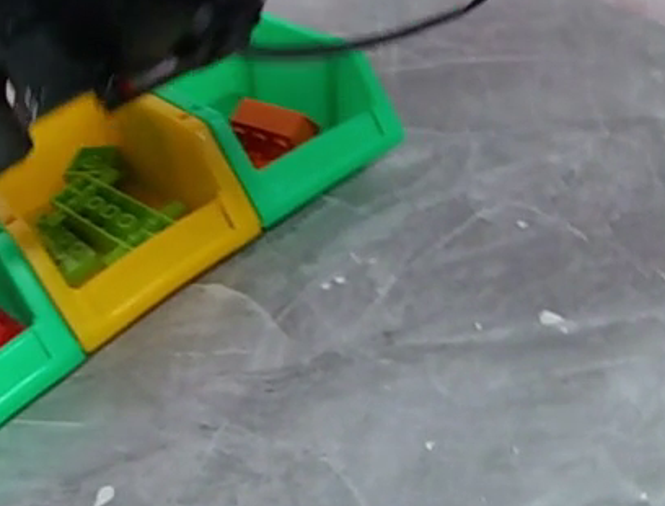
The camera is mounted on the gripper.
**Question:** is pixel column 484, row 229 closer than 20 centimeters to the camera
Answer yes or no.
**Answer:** no

